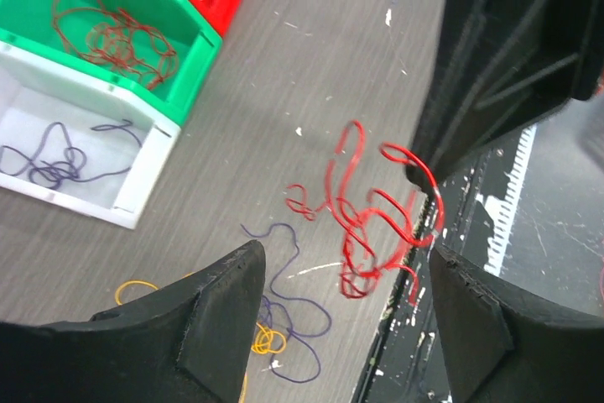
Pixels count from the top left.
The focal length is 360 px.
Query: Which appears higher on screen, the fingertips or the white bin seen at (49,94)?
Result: the white bin seen at (49,94)
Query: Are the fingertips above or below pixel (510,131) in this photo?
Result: below
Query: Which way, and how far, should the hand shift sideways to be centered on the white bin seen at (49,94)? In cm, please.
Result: 32.3 centimetres left
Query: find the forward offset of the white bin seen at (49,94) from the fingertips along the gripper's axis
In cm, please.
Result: 25.6 centimetres
